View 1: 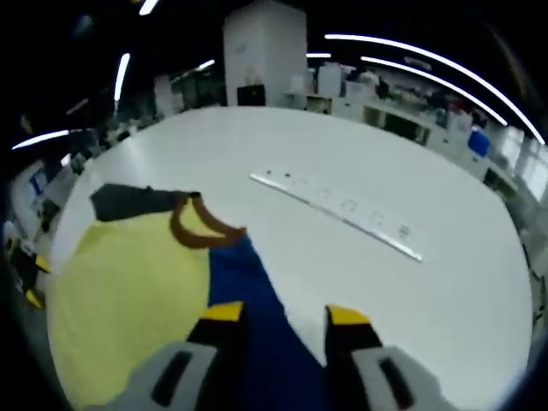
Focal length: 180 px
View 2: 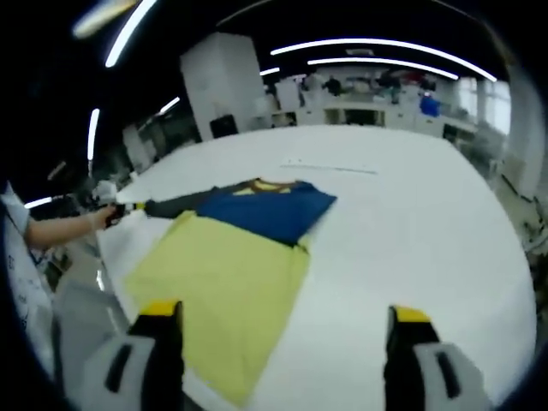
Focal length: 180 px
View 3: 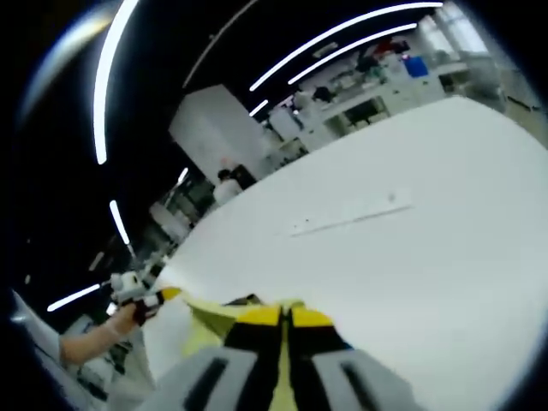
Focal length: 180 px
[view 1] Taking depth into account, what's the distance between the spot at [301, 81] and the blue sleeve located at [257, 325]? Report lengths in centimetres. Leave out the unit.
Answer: 253.4
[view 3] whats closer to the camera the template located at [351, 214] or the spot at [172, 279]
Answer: template located at [351, 214]
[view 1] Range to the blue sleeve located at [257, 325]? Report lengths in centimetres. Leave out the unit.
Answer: 13.0
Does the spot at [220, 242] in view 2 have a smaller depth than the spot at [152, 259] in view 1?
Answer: no
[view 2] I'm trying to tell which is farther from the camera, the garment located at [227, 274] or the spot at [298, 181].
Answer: spot at [298, 181]
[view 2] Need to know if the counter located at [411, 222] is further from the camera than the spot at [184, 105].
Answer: no
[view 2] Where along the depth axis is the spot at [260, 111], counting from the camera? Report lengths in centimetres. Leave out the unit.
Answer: 232.7
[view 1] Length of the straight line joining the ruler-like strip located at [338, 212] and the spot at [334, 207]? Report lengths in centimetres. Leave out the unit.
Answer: 1.1
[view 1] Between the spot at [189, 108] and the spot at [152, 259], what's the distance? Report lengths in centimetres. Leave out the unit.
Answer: 601.1
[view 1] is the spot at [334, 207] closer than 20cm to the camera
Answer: no
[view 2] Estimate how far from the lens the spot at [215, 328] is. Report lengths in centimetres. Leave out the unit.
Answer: 19.8
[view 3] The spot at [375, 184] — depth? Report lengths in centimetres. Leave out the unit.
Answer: 35.8
